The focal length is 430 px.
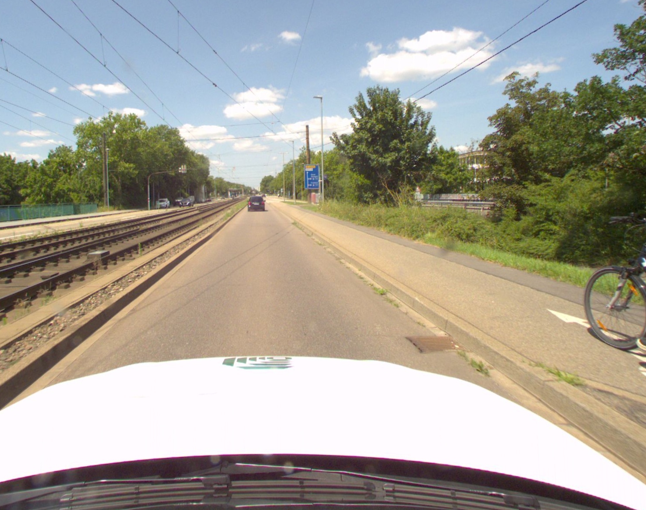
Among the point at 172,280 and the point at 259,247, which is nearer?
the point at 172,280

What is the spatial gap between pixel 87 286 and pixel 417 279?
17.2 ft

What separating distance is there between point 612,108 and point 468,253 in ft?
26.8

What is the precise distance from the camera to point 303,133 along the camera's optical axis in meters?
58.3

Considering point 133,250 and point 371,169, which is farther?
point 371,169

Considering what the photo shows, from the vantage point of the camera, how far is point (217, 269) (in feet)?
29.2

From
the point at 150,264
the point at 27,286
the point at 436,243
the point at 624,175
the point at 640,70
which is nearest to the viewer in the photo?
the point at 27,286

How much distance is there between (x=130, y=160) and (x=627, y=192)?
60.6 metres

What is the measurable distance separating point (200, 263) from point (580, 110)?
40.5ft

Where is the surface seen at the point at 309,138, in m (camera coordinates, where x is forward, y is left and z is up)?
(59.13, 2.15, 16.24)

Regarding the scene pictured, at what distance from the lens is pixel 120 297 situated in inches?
227

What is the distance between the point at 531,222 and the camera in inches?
874

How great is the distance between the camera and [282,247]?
13131 mm

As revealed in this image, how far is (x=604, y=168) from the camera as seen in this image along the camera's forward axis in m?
15.5

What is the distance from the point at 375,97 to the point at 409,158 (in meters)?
3.26

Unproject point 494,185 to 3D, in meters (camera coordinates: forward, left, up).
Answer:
(28.92, -10.60, 4.51)

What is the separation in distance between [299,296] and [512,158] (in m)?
25.3

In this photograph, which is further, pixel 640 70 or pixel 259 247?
pixel 640 70

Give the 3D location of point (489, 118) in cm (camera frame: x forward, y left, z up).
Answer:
(2821, -1029, 867)

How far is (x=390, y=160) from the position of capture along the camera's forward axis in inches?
721

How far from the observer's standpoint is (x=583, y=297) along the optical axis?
235 inches

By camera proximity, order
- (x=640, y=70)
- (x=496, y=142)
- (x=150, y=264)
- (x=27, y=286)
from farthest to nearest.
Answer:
(x=496, y=142) → (x=640, y=70) → (x=150, y=264) → (x=27, y=286)

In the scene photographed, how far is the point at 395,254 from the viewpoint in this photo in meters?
9.99
